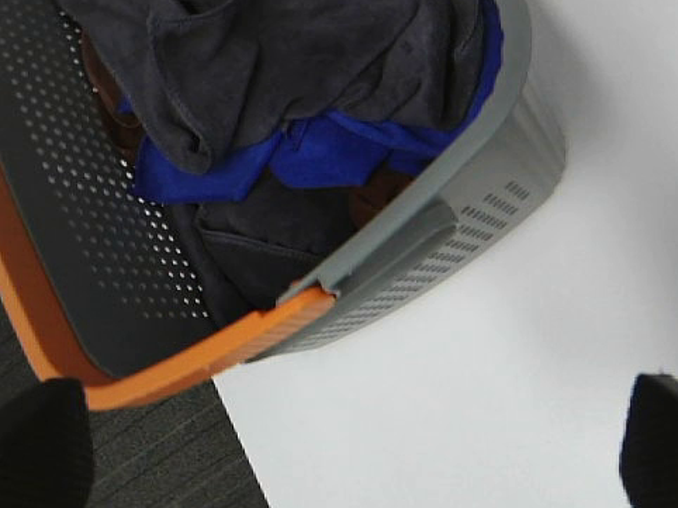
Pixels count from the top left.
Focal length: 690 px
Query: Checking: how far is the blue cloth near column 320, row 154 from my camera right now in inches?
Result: 16.3
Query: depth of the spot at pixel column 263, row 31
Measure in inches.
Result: 15.9
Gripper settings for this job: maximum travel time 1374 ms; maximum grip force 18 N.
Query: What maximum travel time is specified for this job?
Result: 1374 ms
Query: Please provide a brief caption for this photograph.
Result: Crumpled fabric in a plastic basket
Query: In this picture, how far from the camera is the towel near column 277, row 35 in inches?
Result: 16.1
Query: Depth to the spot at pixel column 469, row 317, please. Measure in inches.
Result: 16.9
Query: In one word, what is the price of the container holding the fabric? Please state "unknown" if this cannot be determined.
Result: Unknown
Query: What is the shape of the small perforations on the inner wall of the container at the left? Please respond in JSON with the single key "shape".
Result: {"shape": "round"}
